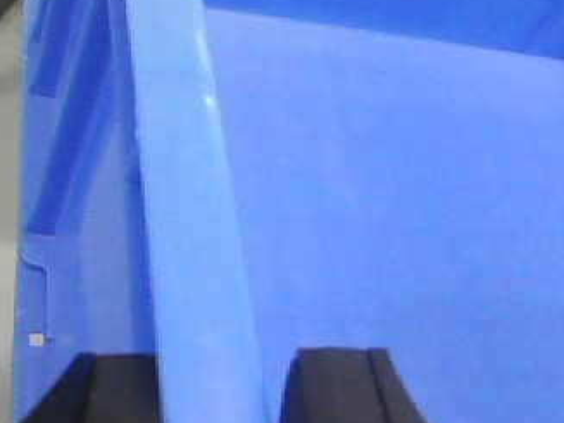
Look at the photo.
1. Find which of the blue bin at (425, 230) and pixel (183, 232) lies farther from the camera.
the blue bin at (425, 230)
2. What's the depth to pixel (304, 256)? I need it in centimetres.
34 centimeters
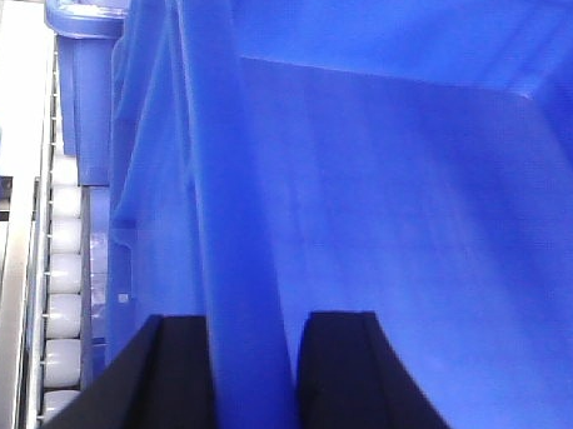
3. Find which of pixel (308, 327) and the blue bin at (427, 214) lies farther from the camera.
the blue bin at (427, 214)
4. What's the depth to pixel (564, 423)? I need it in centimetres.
32 centimeters
